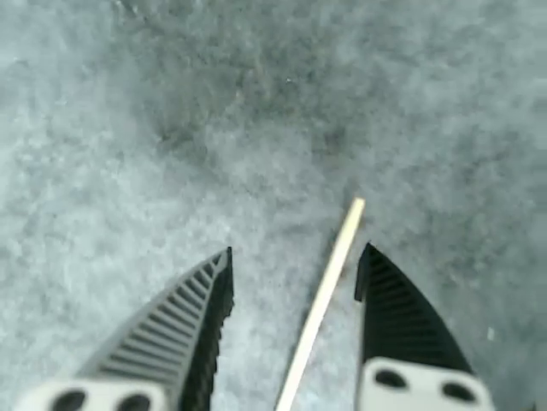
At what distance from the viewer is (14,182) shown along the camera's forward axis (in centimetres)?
16.9

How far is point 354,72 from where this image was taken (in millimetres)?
145

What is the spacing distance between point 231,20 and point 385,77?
0.061m

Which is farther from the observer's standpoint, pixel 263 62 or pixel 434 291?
pixel 434 291

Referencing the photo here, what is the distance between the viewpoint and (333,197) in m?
0.161

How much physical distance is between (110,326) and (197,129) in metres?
0.108

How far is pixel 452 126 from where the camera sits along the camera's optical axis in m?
0.149

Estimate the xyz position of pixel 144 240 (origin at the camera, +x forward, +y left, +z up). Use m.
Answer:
(0.173, 0.057, -0.016)

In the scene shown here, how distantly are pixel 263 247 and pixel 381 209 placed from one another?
0.053 meters

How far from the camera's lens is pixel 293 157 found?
157 millimetres

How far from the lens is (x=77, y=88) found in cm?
15.4

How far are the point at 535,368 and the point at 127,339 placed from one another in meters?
0.188

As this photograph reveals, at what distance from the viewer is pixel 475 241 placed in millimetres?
164

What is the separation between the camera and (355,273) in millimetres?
173

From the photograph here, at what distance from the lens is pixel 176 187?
0.164m

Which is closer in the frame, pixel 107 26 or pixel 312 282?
pixel 107 26

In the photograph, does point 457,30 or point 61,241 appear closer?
point 457,30

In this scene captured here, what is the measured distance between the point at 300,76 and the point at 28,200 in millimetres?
130

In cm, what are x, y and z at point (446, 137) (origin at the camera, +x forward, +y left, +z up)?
(15.1, -6.8, 2.6)

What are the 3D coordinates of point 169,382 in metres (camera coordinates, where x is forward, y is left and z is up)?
(0.079, 0.021, -0.036)
